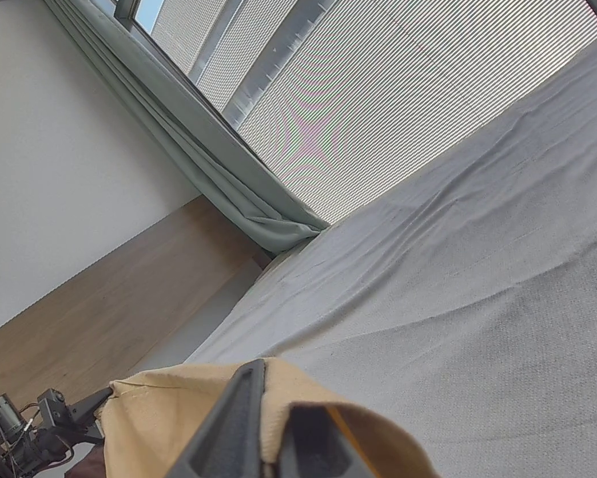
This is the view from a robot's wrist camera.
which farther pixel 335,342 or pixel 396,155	pixel 396,155
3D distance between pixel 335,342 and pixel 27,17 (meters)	2.467
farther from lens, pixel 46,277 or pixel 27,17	pixel 27,17
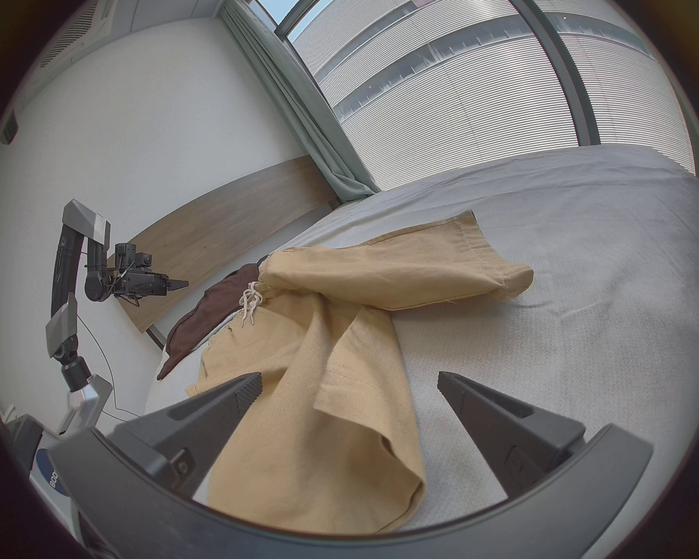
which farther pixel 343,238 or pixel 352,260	pixel 343,238
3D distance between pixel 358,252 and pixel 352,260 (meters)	0.030
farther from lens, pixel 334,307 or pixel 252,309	pixel 252,309
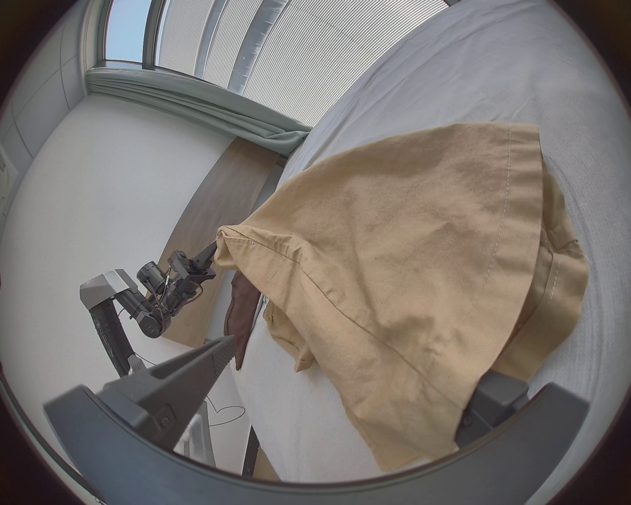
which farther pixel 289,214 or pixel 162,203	pixel 162,203
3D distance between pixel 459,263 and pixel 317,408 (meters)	0.200
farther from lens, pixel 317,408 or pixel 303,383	pixel 303,383
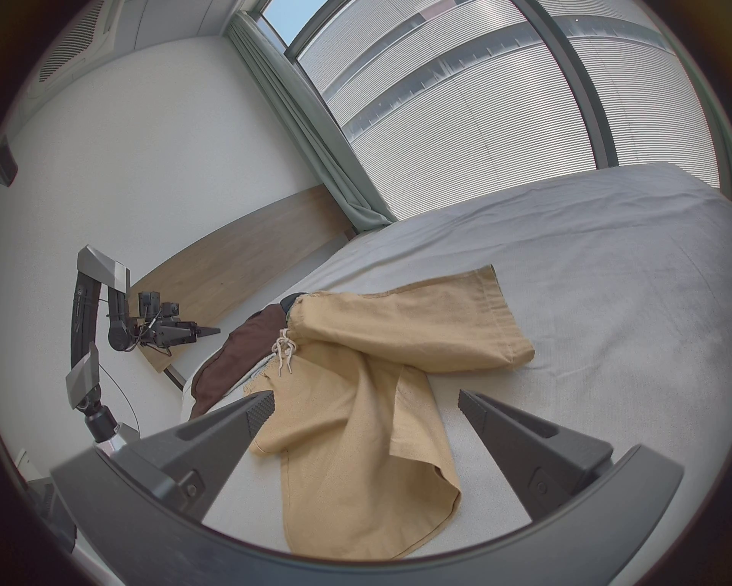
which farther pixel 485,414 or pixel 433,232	pixel 433,232
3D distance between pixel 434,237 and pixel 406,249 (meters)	0.099
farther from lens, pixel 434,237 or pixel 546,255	pixel 434,237
